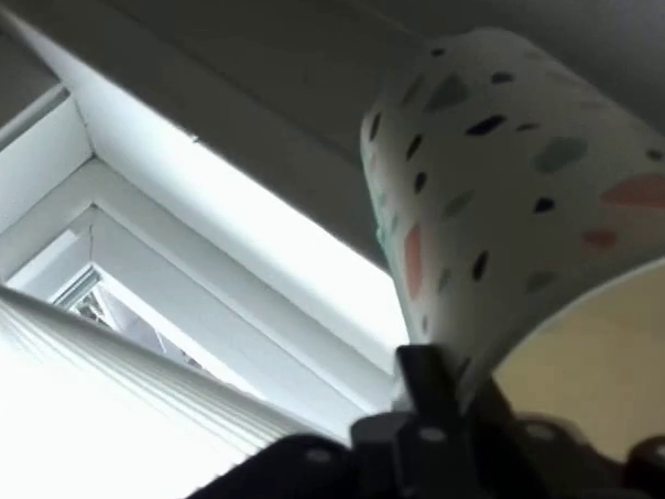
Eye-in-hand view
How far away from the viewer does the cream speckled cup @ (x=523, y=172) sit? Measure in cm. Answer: 16.3
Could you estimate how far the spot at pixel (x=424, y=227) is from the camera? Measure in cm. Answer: 17.7
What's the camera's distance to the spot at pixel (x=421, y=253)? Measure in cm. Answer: 17.5
